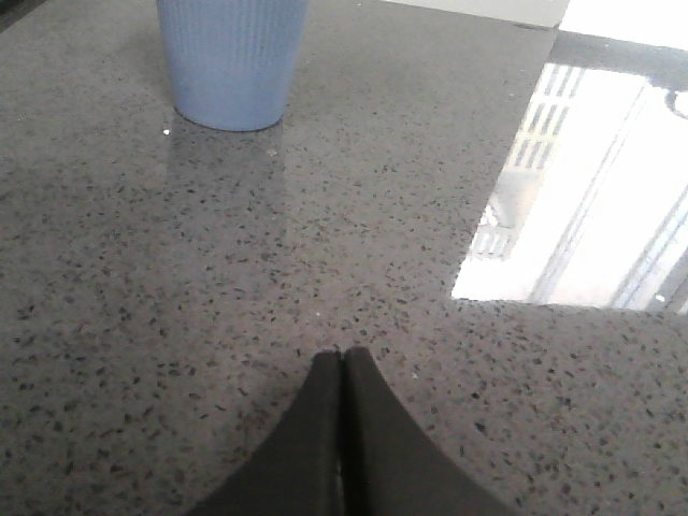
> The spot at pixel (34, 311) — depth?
6.2 inches
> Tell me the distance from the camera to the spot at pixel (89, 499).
4.7 inches
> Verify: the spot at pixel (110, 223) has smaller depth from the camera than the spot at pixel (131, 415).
no
